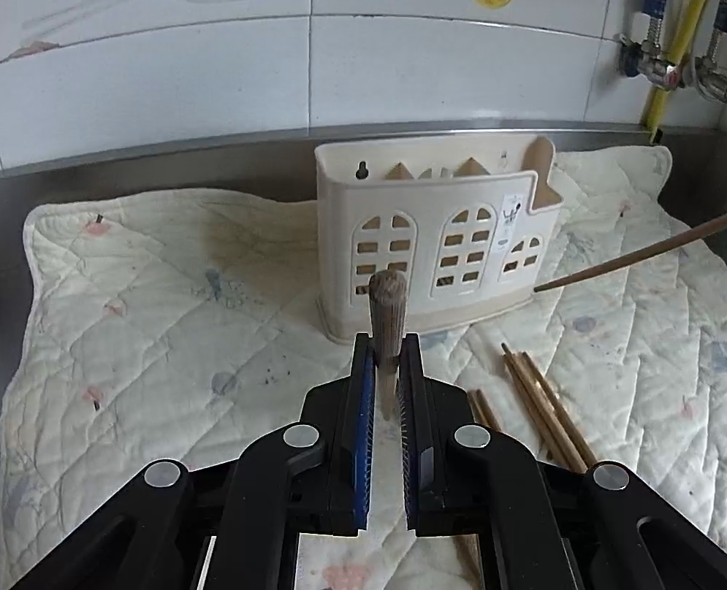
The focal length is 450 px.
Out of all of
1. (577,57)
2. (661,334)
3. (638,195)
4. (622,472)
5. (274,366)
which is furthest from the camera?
(638,195)

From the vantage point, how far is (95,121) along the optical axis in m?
0.342

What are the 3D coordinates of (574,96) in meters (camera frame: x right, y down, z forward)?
(0.247, -0.226, 0.447)

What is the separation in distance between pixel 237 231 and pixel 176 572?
38.1cm

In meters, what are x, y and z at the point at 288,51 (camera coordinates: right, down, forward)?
(-0.069, -0.211, 0.350)

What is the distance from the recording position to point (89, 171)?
0.350 m

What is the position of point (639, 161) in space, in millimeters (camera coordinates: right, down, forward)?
(360, -165, 487)

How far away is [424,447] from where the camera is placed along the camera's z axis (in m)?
0.082

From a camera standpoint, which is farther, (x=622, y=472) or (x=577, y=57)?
(x=577, y=57)

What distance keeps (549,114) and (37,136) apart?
1.809 ft

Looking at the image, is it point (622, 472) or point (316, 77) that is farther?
point (316, 77)

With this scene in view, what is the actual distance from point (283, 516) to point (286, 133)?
1.248 feet

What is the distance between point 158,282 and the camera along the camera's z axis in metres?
0.392

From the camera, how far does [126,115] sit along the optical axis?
34.7 centimetres

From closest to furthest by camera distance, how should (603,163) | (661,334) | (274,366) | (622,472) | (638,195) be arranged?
(622,472), (274,366), (661,334), (603,163), (638,195)

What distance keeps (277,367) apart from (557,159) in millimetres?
367

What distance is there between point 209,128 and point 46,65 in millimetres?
176

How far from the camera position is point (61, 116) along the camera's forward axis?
1.073 feet

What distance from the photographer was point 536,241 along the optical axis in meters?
0.347

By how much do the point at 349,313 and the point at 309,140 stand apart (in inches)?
6.54

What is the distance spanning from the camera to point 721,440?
10.59 inches

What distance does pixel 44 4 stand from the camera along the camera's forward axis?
0.826 feet

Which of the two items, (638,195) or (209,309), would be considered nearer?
(209,309)
